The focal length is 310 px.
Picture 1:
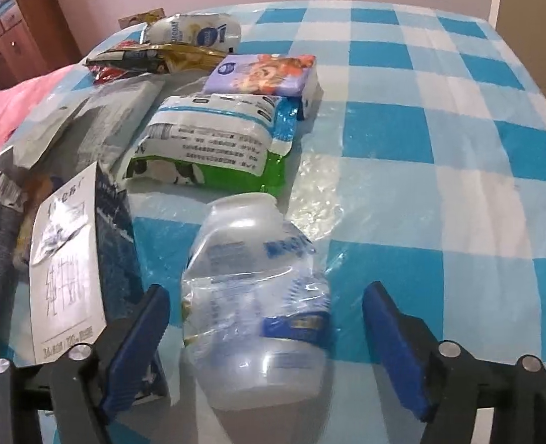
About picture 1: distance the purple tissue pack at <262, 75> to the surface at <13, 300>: 26 cm
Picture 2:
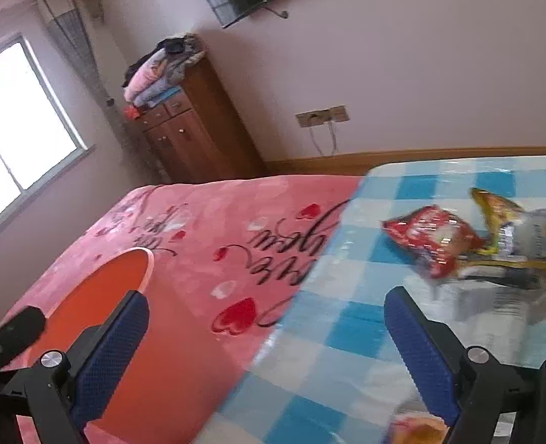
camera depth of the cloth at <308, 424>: 23 cm
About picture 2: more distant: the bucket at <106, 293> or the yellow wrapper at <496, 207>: the bucket
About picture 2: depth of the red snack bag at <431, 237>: 29 cm
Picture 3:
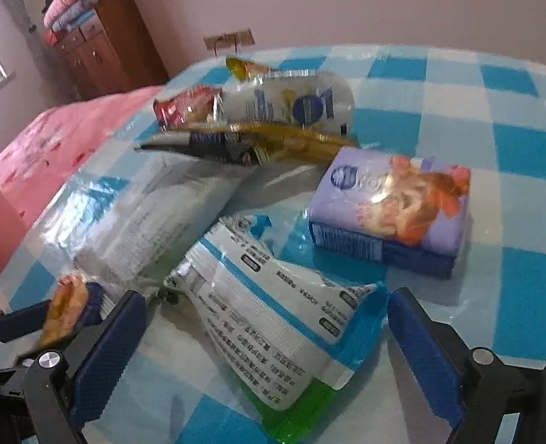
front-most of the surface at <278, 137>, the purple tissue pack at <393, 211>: the purple tissue pack at <393, 211>
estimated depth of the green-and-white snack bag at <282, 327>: 11 cm
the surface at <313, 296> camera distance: 11 cm
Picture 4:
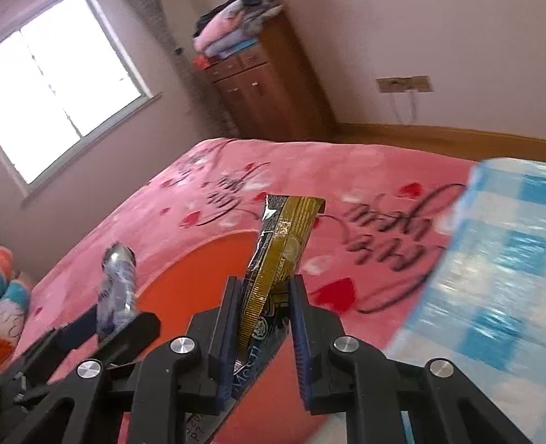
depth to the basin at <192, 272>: 36 cm
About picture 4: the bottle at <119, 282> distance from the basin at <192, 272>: 18 cm
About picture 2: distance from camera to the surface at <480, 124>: 114 cm
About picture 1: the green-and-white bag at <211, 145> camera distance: 18 cm
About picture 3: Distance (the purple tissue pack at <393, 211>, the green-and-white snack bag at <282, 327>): 7 cm
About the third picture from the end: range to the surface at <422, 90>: 123 cm
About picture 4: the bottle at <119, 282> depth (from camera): 18 cm
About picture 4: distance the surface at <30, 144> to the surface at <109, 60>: 102 cm
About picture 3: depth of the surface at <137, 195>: 20 cm
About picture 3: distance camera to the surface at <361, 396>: 11 cm
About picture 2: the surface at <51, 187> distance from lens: 217 cm
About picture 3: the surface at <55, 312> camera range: 16 cm
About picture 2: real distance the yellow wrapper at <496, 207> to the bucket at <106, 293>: 48 cm
